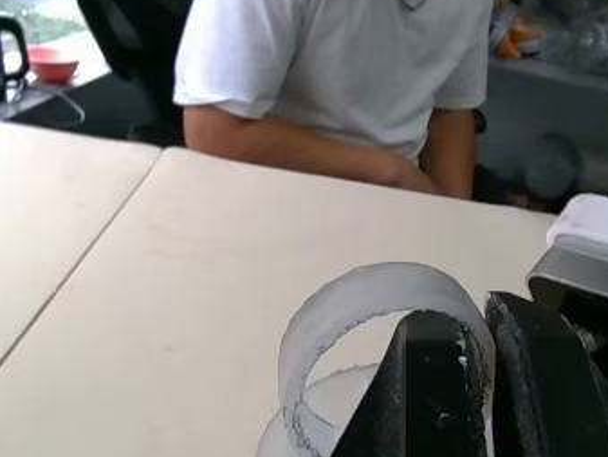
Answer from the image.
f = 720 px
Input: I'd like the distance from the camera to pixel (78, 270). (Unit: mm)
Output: 482 mm
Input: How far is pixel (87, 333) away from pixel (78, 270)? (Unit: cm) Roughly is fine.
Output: 7 cm
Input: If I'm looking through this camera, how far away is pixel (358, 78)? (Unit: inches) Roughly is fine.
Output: 37 in
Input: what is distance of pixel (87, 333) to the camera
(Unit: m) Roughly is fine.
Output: 0.43 m
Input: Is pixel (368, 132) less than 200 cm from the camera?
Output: Yep
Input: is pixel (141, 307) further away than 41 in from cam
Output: Nope
